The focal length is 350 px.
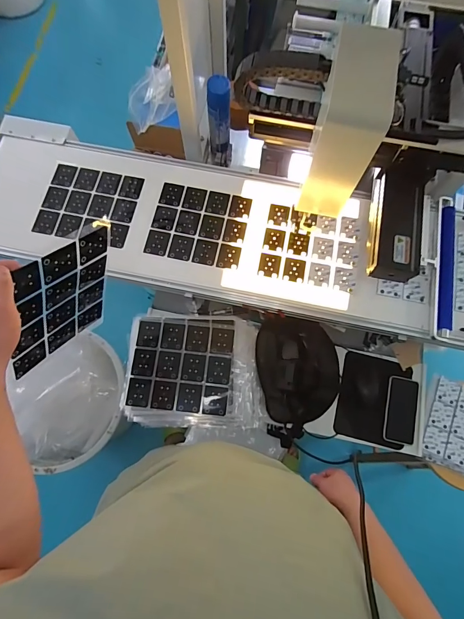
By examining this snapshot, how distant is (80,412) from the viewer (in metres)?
1.125

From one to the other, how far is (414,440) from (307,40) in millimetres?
1197

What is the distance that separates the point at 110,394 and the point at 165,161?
2.532 ft

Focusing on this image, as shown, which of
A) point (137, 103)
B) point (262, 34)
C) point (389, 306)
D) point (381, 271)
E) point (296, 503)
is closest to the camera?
point (296, 503)

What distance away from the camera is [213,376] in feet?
2.750

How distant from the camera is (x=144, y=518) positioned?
0.311m

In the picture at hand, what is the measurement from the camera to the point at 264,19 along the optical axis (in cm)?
221.1

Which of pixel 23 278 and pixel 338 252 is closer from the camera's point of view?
pixel 23 278

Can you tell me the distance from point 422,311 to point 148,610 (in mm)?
808

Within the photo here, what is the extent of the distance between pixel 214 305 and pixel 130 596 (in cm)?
79.4

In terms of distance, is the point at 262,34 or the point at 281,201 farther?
the point at 262,34

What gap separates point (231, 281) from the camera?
0.842m

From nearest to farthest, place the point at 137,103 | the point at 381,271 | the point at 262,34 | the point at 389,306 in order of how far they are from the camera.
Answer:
the point at 381,271
the point at 389,306
the point at 137,103
the point at 262,34

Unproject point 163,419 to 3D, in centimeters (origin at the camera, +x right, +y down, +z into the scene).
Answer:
(-16.8, 27.0, 85.8)

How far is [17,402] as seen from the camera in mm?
932

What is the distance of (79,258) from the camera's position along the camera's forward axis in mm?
586

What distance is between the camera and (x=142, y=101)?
933mm

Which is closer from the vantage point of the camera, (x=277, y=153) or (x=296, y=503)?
(x=296, y=503)

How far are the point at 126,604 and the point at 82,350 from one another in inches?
38.06

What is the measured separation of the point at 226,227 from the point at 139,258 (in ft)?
0.752

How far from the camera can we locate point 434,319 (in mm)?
796

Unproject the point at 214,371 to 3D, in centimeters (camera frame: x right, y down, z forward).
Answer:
(-4.2, 14.8, 84.2)

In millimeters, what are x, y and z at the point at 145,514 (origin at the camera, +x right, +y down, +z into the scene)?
(-78, 185, 317)
